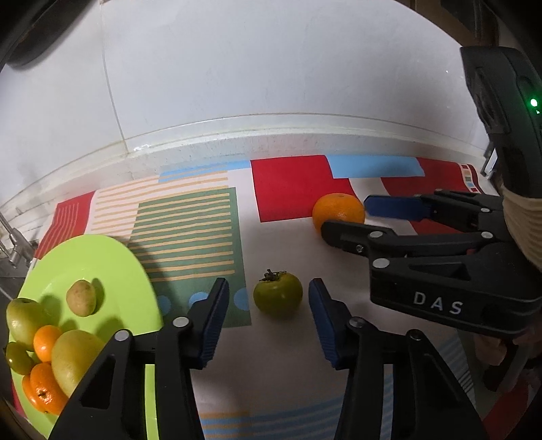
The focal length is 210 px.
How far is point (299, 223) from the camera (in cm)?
17.9
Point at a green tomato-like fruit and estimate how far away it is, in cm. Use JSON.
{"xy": [277, 295], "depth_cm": 11.3}
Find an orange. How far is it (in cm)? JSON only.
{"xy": [337, 210], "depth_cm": 14.7}
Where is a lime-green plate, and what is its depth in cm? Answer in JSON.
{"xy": [112, 265], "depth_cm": 12.8}
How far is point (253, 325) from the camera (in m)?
0.122
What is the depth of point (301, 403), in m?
0.087
